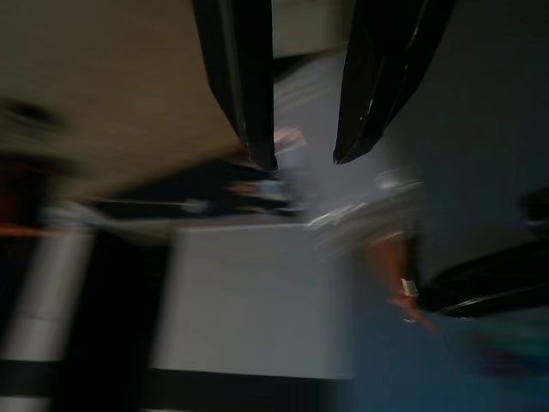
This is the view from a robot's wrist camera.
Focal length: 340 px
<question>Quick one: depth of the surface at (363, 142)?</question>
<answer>9.0 centimeters</answer>
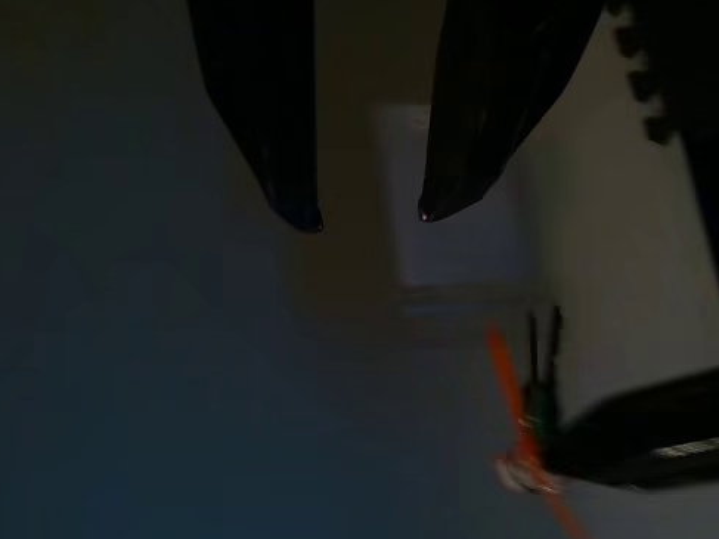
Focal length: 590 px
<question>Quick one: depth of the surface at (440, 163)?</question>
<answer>9.6 centimeters</answer>
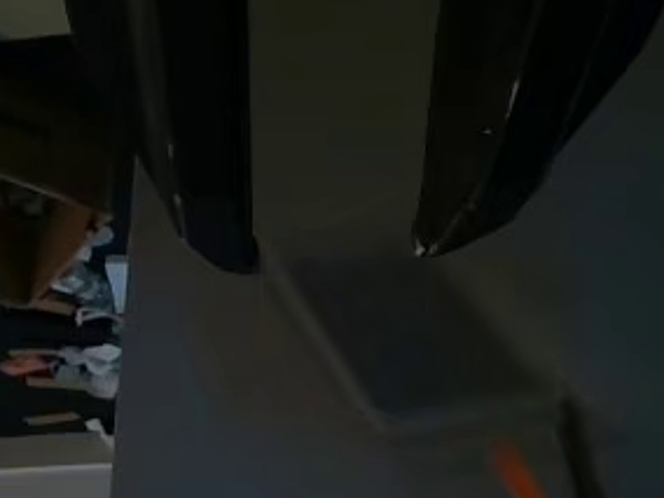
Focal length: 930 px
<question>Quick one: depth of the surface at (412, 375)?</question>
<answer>42.7 centimeters</answer>
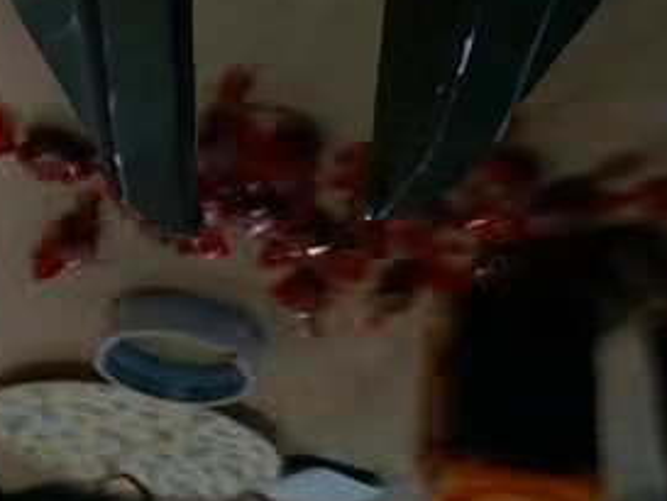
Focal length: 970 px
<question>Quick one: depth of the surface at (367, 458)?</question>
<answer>60.7 centimeters</answer>
